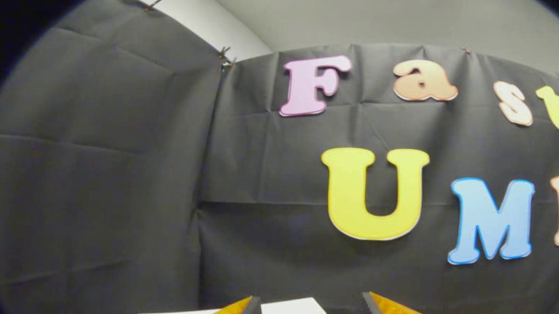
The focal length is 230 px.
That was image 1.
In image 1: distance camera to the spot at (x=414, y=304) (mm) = 493
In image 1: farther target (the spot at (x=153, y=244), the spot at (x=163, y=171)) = spot at (x=163, y=171)
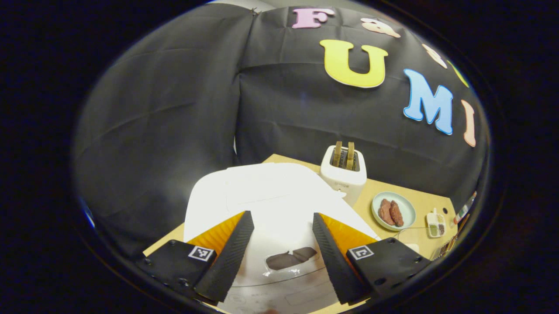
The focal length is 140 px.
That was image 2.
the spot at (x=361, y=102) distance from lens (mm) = 522
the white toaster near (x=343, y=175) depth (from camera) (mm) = 354
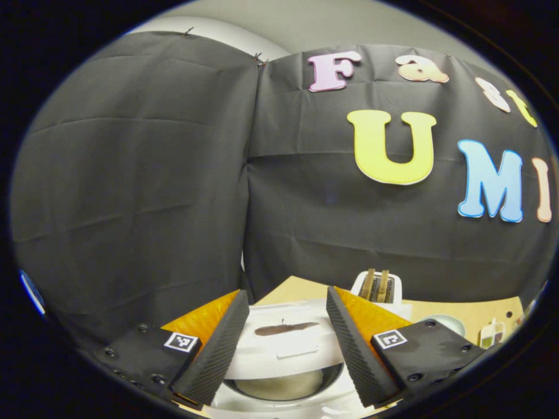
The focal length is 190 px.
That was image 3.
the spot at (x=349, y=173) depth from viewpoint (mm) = 668
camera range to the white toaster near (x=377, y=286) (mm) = 394
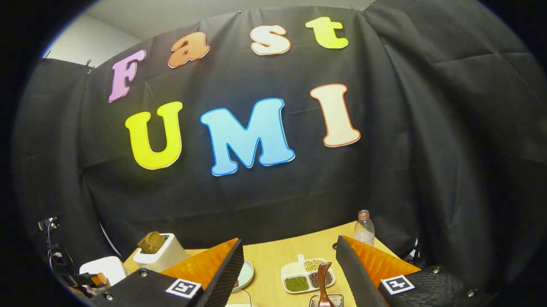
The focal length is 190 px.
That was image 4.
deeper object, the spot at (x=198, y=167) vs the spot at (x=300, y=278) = spot at (x=198, y=167)
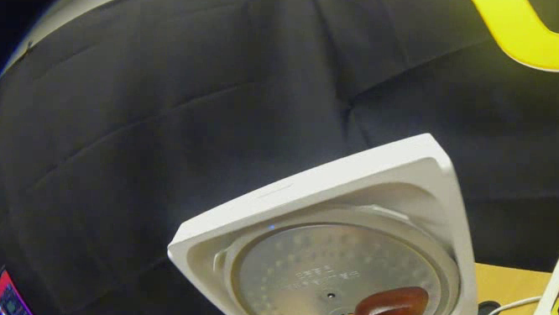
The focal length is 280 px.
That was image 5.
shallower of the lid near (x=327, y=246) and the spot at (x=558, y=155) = lid near (x=327, y=246)
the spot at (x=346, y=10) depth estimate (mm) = 655
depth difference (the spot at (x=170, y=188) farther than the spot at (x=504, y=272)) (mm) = 515
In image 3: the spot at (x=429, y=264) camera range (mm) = 499
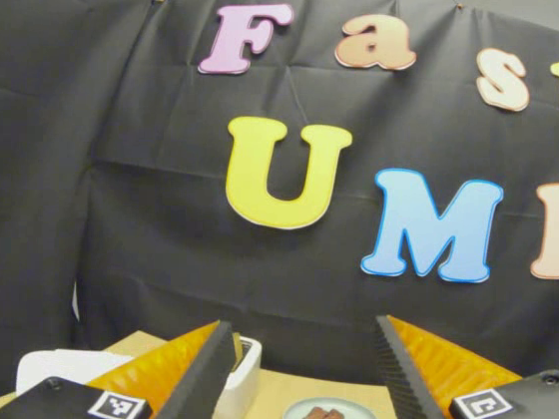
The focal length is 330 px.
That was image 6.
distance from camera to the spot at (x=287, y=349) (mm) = 878
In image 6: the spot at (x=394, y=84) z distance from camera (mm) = 821
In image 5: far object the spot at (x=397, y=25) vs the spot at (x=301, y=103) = spot at (x=301, y=103)
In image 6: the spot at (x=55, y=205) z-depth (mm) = 880
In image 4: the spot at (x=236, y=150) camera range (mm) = 723
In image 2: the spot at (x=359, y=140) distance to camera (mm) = 605
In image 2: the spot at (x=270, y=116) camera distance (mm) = 771
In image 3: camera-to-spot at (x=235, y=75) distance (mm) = 759
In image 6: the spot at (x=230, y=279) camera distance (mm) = 915
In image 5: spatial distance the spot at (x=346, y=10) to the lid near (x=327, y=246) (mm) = 747
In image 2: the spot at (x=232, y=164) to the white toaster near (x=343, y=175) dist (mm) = 778
